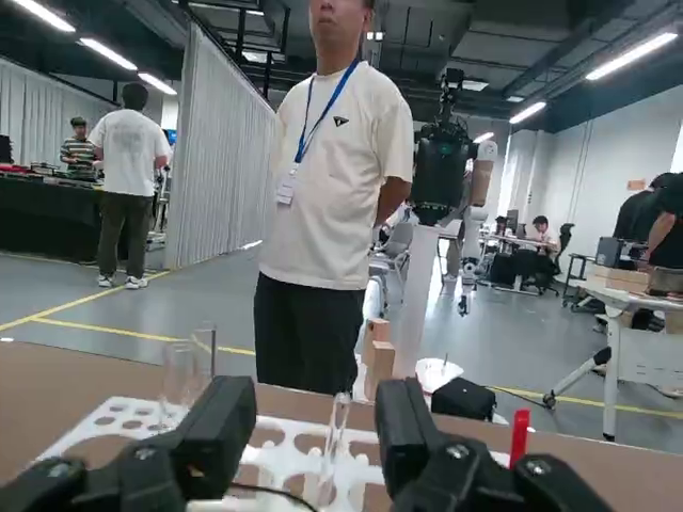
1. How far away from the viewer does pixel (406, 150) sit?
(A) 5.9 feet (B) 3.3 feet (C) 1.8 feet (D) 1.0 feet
B
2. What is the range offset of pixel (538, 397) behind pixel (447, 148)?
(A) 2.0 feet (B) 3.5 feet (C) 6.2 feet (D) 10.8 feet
A
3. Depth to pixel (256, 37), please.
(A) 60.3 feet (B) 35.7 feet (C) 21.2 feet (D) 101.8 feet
C
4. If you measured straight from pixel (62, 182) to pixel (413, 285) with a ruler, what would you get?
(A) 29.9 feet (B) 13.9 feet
B
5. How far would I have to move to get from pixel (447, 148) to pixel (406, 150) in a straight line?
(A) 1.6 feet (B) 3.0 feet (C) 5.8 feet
B
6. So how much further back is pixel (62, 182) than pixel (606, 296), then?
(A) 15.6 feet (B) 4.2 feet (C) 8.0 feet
C
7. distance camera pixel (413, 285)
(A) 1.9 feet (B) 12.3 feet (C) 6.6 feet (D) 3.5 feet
C
